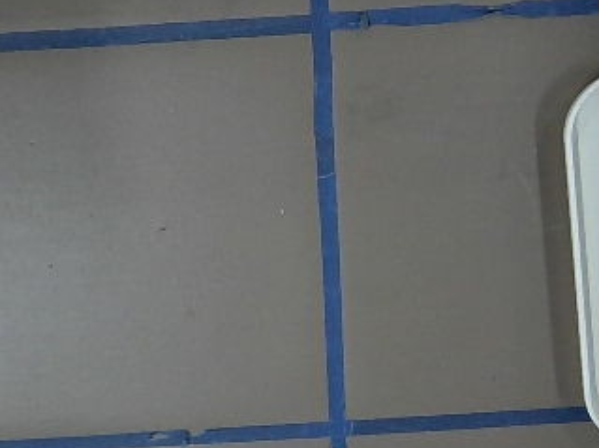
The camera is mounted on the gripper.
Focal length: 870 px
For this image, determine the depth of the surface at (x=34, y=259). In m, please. about 0.488 m
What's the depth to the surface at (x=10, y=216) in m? about 0.480 m
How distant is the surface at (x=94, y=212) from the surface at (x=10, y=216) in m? about 0.047 m
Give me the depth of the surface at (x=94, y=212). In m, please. about 0.481 m
